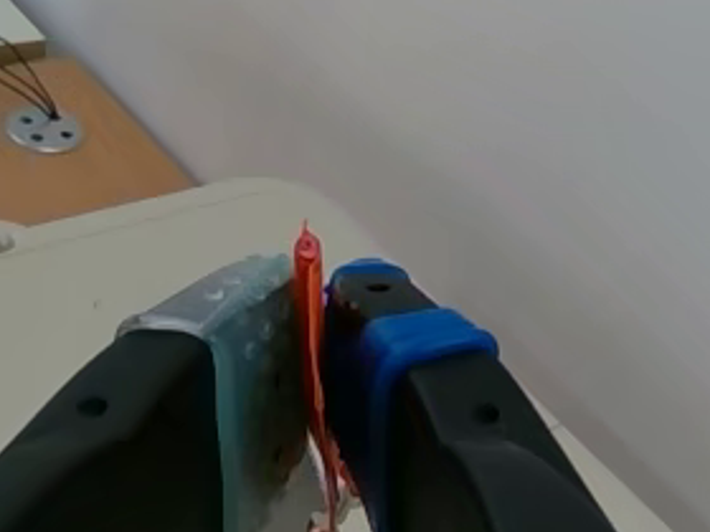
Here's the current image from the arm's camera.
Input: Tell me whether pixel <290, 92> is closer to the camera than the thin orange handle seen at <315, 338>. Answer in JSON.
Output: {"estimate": false}
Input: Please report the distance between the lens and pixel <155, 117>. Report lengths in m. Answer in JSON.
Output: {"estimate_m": 1.08}
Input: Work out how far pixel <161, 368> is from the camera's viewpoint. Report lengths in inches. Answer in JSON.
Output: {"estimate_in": 4}
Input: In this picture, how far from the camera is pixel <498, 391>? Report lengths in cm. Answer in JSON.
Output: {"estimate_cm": 9}
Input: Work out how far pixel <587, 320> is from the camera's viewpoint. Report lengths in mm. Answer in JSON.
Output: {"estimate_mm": 741}
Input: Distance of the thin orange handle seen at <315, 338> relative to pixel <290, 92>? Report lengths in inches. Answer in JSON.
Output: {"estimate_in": 32}
